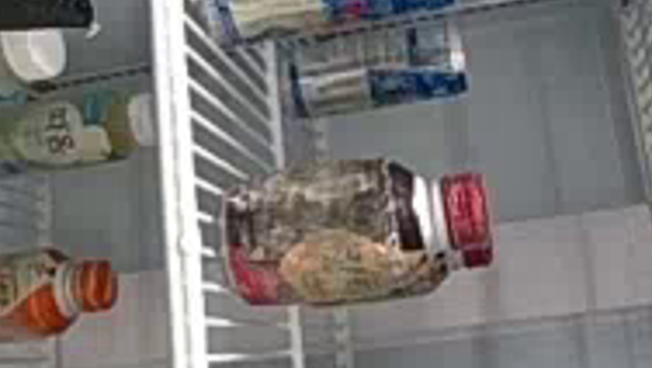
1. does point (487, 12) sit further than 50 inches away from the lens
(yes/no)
No
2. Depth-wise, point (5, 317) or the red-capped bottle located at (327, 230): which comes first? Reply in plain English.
From the camera's viewpoint, the closer of point (5, 317) and the red-capped bottle located at (327, 230) is the red-capped bottle located at (327, 230).
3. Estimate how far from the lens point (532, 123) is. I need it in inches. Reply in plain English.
Relative to the camera, point (532, 123) sits at a depth of 26.3 inches.
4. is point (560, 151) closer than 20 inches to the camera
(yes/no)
No
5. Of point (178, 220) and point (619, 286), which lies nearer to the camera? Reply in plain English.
Between point (619, 286) and point (178, 220), the nearer to the camera turns out to be point (178, 220).
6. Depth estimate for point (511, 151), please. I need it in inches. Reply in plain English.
From the viewpoint of this photo, point (511, 151) is 26.3 inches away.
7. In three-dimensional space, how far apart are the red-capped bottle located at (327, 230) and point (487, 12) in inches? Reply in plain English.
As the crow flies, the red-capped bottle located at (327, 230) to point (487, 12) is 15.2 inches.
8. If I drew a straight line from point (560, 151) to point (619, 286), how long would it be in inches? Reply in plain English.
Measured point to point, point (560, 151) and point (619, 286) are 5.1 inches apart.
